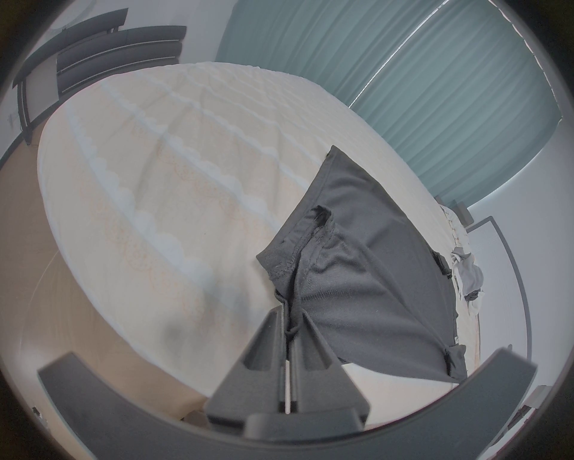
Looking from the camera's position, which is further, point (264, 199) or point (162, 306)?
point (264, 199)

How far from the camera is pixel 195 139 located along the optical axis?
143 millimetres

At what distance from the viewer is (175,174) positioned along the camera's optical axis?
0.384ft

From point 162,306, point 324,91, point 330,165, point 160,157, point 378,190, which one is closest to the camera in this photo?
point 162,306

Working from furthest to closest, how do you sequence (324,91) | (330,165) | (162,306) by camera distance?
(324,91), (330,165), (162,306)

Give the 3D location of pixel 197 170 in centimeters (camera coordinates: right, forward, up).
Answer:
(-8.5, 12.9, 5.6)

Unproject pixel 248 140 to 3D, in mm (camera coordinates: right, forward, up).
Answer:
(-49, 181, 116)

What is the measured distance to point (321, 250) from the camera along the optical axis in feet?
0.501

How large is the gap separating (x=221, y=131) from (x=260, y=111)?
123 mm

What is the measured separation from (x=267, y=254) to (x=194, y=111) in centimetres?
21.8

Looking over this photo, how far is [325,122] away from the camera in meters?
0.381

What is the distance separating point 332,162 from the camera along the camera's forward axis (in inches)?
9.62

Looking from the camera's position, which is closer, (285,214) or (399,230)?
(285,214)

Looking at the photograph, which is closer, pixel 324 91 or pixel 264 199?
pixel 264 199

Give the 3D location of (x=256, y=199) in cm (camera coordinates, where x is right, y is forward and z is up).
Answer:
(-2.9, 14.6, 2.9)

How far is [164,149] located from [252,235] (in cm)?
12.7

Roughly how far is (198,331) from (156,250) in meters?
0.062

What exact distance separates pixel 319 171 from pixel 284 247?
0.467 feet

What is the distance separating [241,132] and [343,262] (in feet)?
0.676

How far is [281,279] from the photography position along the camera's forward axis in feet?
0.385

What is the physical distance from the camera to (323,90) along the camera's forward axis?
2.675 feet

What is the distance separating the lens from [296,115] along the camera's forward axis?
1.014ft

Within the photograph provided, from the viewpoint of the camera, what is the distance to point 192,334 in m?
0.080
